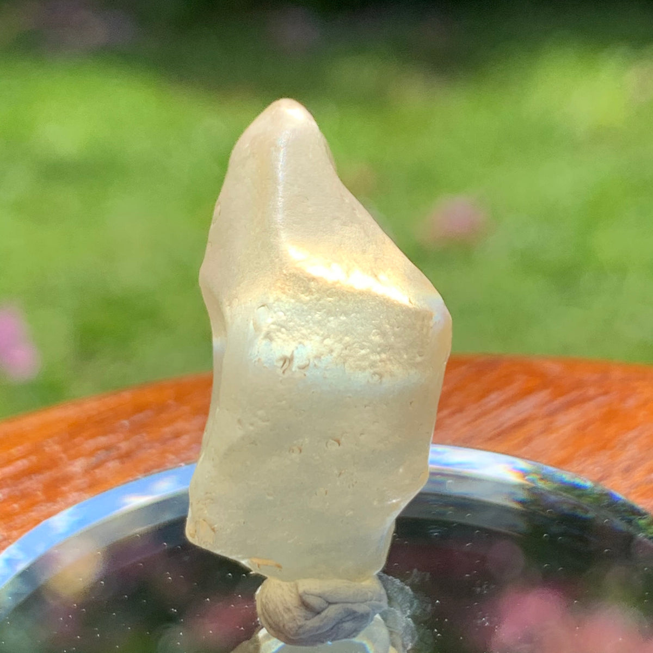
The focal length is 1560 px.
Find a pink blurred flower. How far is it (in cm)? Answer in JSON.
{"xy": [454, 222], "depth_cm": 103.1}
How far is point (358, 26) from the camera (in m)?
1.410
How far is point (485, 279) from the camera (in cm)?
95.6
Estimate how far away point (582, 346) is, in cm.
88.4
